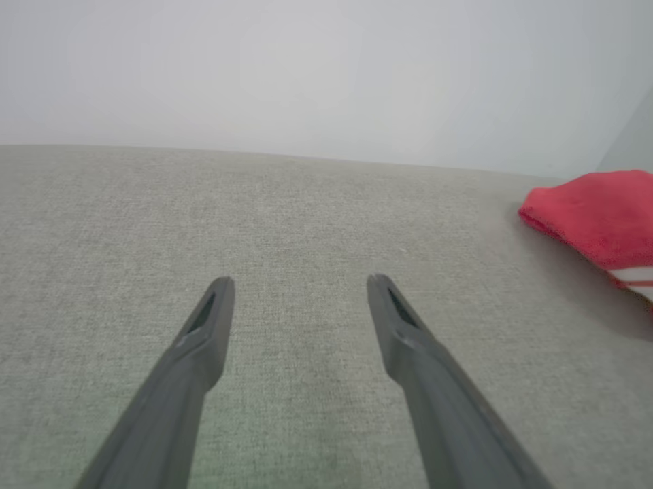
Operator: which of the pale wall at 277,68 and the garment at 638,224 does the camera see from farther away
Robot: pale wall
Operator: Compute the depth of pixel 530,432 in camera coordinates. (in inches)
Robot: 5.8
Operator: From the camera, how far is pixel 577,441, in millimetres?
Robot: 147
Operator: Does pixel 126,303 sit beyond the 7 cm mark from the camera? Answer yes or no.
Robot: Yes.
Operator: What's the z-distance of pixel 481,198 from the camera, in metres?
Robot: 0.307
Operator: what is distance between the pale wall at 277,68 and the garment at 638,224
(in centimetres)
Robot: 41.5
